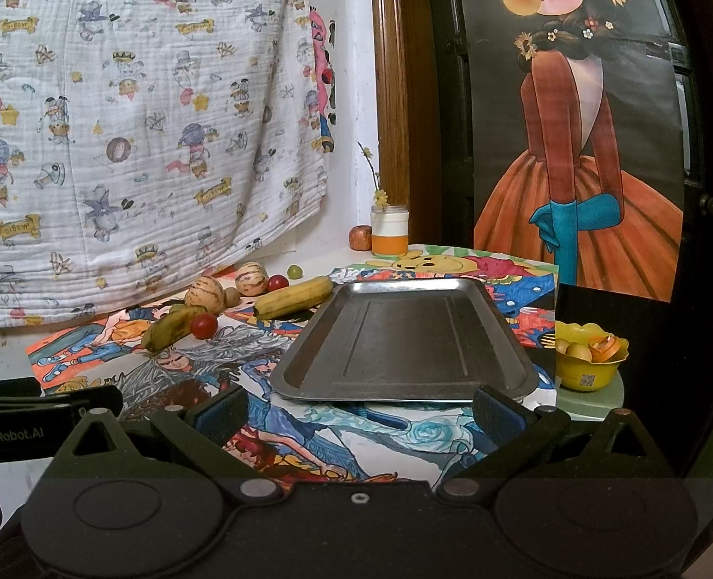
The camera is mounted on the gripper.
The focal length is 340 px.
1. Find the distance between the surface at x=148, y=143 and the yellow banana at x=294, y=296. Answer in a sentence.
The distance separating the surface at x=148, y=143 and the yellow banana at x=294, y=296 is roughly 29.8 cm.
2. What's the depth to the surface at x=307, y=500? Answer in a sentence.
The surface at x=307, y=500 lies at roughly 5.1 cm from the camera.
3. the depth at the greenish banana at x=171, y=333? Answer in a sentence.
In camera coordinates, the greenish banana at x=171, y=333 has a depth of 33.4 cm.
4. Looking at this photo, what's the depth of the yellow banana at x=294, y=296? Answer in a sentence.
The depth of the yellow banana at x=294, y=296 is 40.9 cm.
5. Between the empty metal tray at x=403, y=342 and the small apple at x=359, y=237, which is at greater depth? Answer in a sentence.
Of the empty metal tray at x=403, y=342 and the small apple at x=359, y=237, the one with the larger depth is the small apple.
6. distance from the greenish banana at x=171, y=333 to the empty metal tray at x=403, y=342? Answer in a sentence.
The distance from the greenish banana at x=171, y=333 to the empty metal tray at x=403, y=342 is 24.5 cm.
